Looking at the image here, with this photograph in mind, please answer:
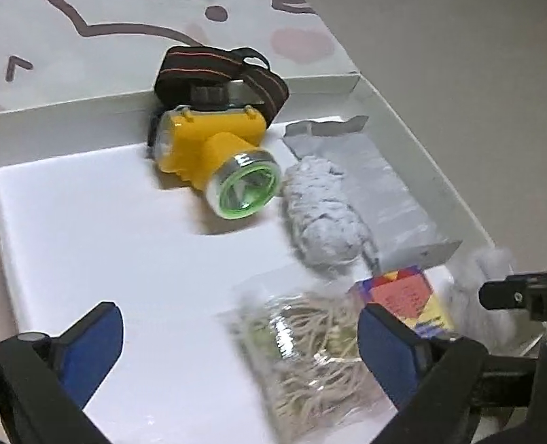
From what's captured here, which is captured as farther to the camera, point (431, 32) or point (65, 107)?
point (431, 32)

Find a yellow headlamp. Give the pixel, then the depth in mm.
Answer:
(215, 155), 328 mm

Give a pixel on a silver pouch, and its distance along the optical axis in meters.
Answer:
(385, 182), 0.411 meters

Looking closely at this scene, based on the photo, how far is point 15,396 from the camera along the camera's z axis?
7.5 cm

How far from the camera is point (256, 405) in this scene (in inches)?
11.43

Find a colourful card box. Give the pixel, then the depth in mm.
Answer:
(406, 297), 350 mm

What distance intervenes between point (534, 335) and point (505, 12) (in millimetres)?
772

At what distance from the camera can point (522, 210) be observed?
1.705 feet

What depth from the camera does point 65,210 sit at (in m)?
0.323

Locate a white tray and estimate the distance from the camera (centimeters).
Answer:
(95, 237), 32.0 centimeters

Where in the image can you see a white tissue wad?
(480, 270)

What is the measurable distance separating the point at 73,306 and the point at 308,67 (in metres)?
0.336

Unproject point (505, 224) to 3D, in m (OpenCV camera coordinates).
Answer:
(0.243, 0.005, 0.495)

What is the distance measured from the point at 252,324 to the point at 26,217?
0.535 feet

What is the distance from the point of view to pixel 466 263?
37.6 centimetres

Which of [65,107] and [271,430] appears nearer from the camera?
[271,430]

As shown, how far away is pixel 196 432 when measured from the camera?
269 millimetres

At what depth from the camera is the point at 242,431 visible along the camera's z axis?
0.912 ft

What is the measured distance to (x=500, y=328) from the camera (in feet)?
1.103

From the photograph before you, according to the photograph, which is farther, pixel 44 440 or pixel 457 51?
pixel 457 51

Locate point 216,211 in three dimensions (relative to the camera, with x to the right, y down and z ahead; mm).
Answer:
(-37, -7, 331)

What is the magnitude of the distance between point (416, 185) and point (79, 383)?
0.361m
